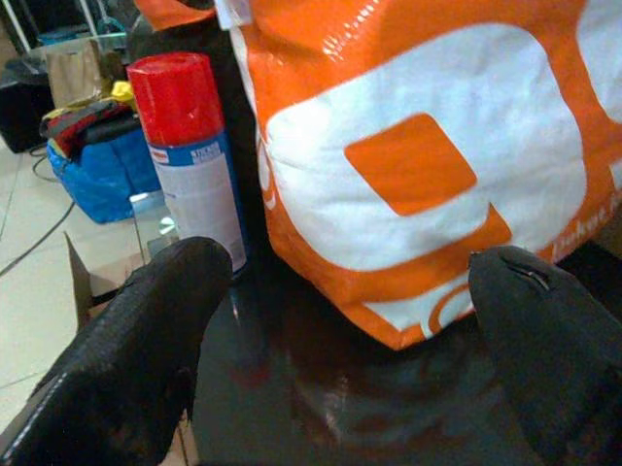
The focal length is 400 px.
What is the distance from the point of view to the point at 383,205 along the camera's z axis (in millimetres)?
234

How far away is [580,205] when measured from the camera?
29.3cm

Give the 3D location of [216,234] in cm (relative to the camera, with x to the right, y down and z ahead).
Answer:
(-8.7, -0.1, 34.4)

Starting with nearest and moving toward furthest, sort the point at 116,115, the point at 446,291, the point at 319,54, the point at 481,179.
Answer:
the point at 319,54 → the point at 481,179 → the point at 446,291 → the point at 116,115

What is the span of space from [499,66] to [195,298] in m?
0.197

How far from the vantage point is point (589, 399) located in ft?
0.197

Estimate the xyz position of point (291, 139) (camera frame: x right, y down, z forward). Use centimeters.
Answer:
(-1.4, -5.7, 23.3)

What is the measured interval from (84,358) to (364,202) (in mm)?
192

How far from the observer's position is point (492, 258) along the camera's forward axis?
91mm

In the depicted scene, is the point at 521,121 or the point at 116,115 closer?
the point at 521,121

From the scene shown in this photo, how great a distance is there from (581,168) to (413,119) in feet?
0.463

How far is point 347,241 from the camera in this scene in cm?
25.3

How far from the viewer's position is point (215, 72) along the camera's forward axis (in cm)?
31.0

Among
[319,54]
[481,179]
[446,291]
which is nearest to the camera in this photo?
[319,54]

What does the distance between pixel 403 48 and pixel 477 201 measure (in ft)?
0.343

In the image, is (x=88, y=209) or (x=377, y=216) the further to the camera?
(x=88, y=209)

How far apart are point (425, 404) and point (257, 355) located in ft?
0.442

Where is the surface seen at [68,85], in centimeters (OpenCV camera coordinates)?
(-93.3, -56.6, 146.6)

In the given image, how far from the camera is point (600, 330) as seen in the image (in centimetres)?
6.3

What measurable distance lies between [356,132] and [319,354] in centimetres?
18.7

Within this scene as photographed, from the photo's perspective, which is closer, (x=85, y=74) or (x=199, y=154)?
(x=199, y=154)

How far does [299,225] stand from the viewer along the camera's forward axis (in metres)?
0.265

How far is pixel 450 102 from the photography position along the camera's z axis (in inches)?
8.10
